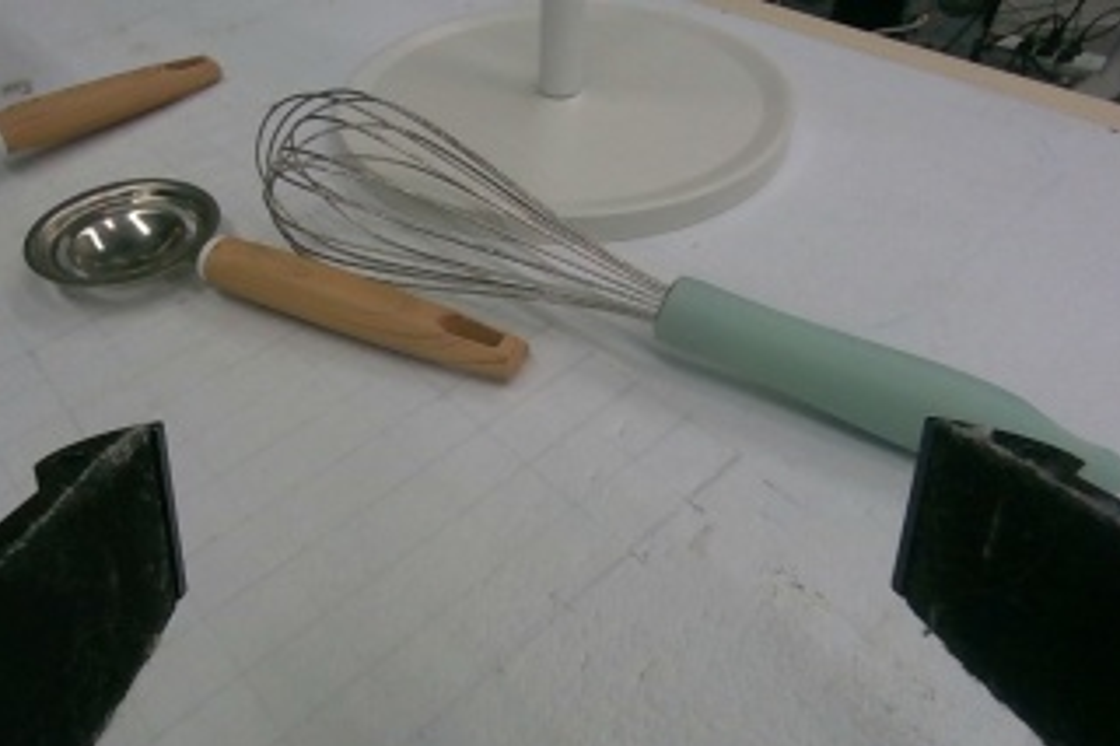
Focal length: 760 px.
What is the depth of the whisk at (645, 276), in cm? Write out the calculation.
Real span ≈ 31.5 cm
Endpoints: (257, 147), (1034, 407)
Span in the image = √((1034 − 257)² + (407 − 147)²) = 819 px
Depth = focal length × real span ÷ span in the image = 760 × 31.5 ÷ 819 = 29.2 cm
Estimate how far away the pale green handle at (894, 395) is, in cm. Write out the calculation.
Real span ≈ 2.4 cm
Endpoints: (880, 436), (909, 354)
Span in the image = √((909 − 880)² + (436 − 354)²) = 87 px
Depth = focal length × real span ÷ span in the image = 760 × 2.4 ÷ 87 = 21.0 cm
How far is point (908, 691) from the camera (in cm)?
17.1
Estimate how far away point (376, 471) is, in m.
0.223
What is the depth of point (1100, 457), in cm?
20.4
